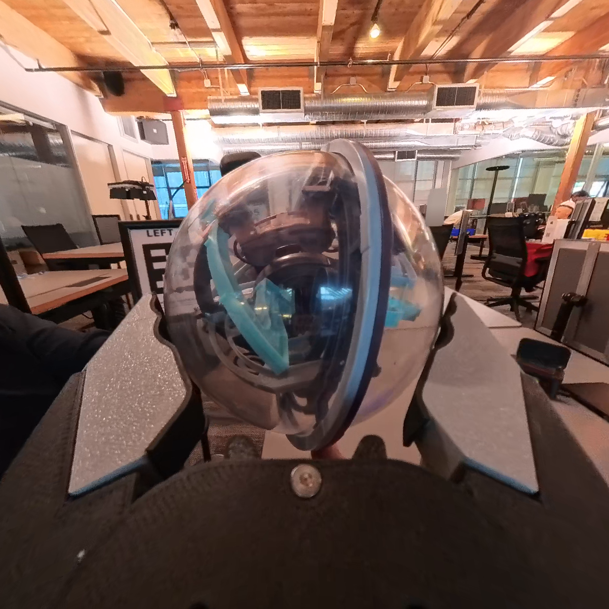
Which one is deeper in the image, the spot at [339, 16] or the spot at [97, 375]?

The spot at [339, 16].

The spot at [307, 327] and the spot at [493, 83]: which one is nearer to the camera?

It's the spot at [307, 327].

Along the viewing direction, how far away is the spot at [582, 280]? A rough figure will do.

Close to 0.7 m.

Length of the straight line joining the spot at [307, 327] and the spot at [339, 16]? A rough figure will do.

Straight line: 4.9 m.

What's the distance from my viewpoint to the spot at [157, 71]? A rough figure will do.

Depth: 3.9 m.

Can you estimate how far the spot at [582, 280] is from the spot at [157, 71]? A rough figure will do.

Approximately 5.6 m.

What's the depth of the spot at [360, 113] in this frame? A rough figure will do.

About 4.2 m from the camera.

